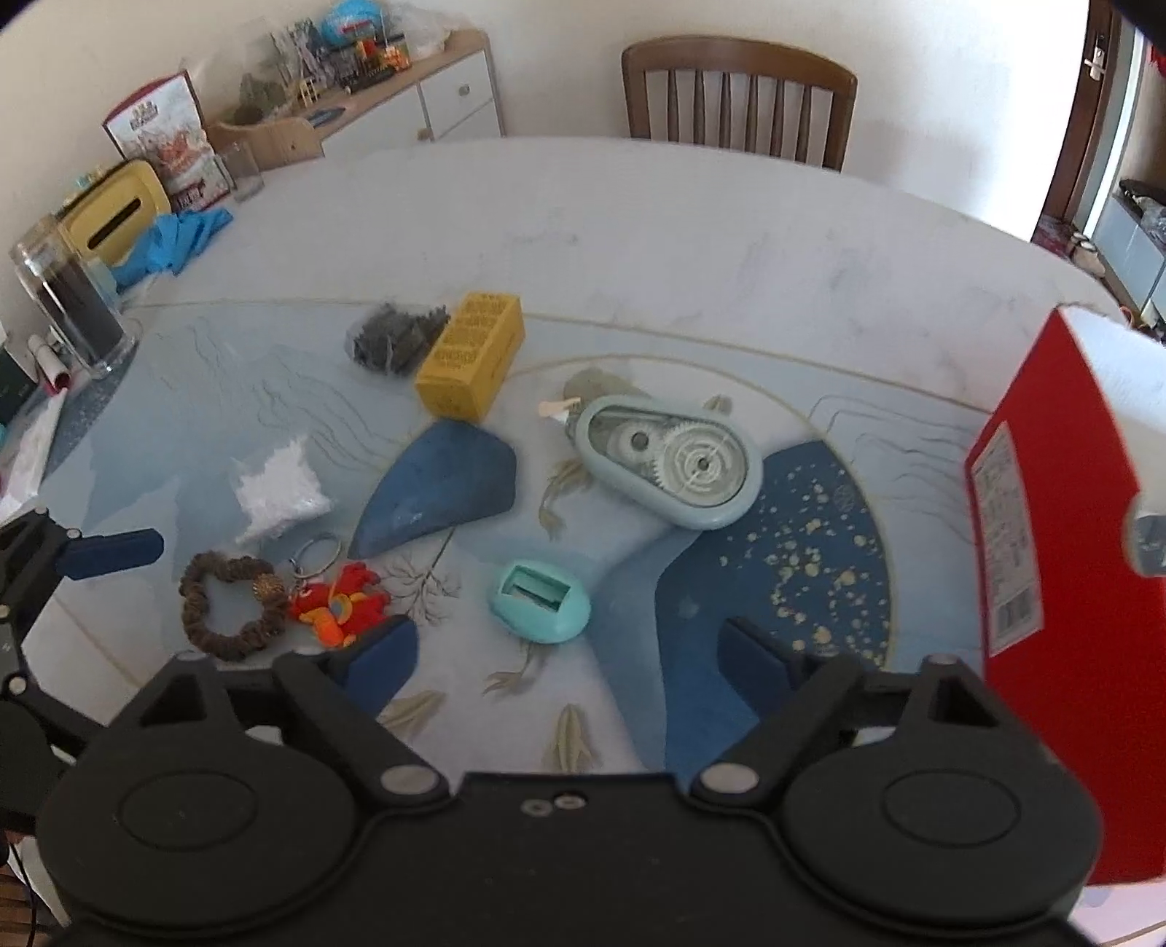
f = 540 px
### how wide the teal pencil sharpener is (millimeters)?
About 38 millimetres, judging by the image.

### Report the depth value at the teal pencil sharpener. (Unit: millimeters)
The depth is 206 millimetres.

